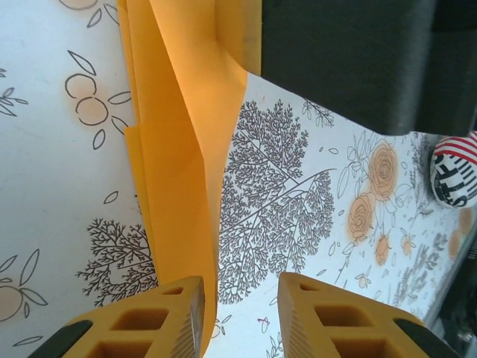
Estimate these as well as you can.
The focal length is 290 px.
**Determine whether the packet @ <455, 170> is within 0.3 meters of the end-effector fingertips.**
Yes

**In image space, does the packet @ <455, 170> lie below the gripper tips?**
No

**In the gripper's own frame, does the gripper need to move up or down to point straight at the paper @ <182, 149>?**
Up

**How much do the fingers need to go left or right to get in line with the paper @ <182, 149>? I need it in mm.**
Left: 21 millimeters

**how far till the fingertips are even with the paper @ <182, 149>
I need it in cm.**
3.2 centimeters

